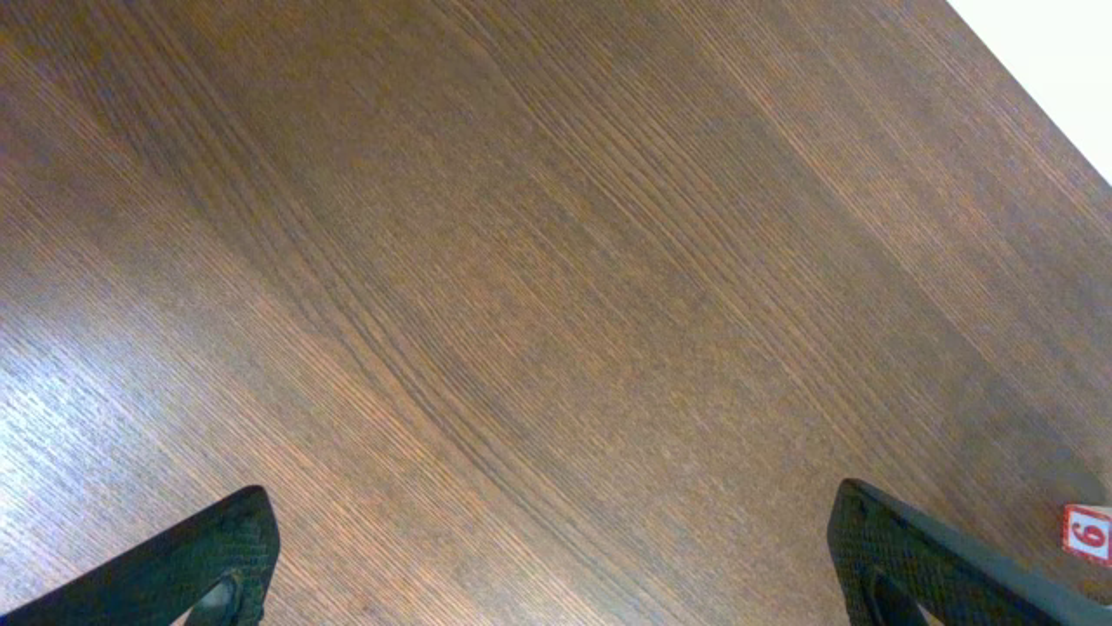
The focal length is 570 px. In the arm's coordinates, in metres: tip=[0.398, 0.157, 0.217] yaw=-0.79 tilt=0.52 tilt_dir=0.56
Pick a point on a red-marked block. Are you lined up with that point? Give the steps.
Red-marked block: pixel (1086, 532)
Where the gripper would land: (505, 394)
Gap right in the image ~ 0.360 m
Gap up in the image ~ -0.085 m
Image right, in the arm's axes = (cos(yaw), sin(yaw)) = (cos(-0.79), sin(-0.79)) = (0.704, -0.710)
Image up, in the arm's axes = (-sin(yaw), cos(yaw)) = (0.710, 0.704)
Move = gap right * image right + gap up * image up = 0.360 * (0.704, -0.710) + (-0.085) * (0.710, 0.704) = (0.193, -0.315) m
Target = tip + move = (0.398, 0.157) + (0.193, -0.315) = (0.591, -0.158) m
Distance to move = sqrt(0.193**2 + (-0.315)**2) = 0.369 m
Lined up (within 0.02 m)? 0.369 >= 0.02, so no
